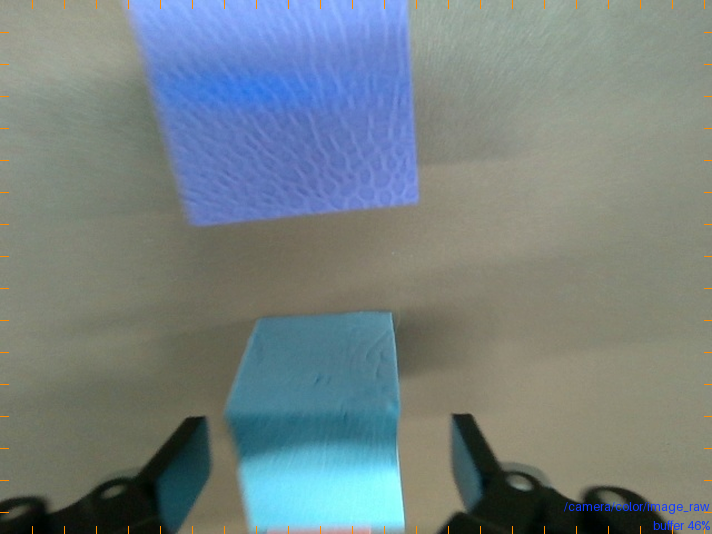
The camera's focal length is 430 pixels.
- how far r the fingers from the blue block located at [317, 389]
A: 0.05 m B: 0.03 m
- B
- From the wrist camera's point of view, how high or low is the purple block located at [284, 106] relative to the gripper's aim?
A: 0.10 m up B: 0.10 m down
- A
